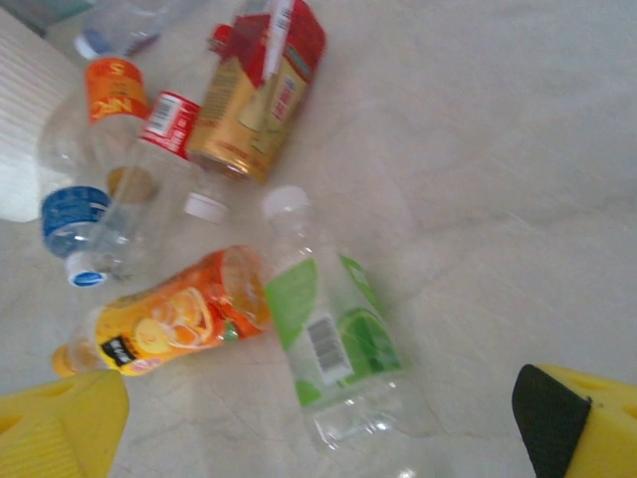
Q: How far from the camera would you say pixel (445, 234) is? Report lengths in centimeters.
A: About 24.9 centimeters.
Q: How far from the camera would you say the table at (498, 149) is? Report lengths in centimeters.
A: About 24.8 centimeters.
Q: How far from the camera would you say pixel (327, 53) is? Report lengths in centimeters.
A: About 33.8 centimeters.
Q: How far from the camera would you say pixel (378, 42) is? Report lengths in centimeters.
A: About 31.5 centimeters.
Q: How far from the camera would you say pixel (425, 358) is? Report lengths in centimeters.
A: About 23.4 centimeters.
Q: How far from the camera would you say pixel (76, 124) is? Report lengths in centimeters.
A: About 44.8 centimeters.
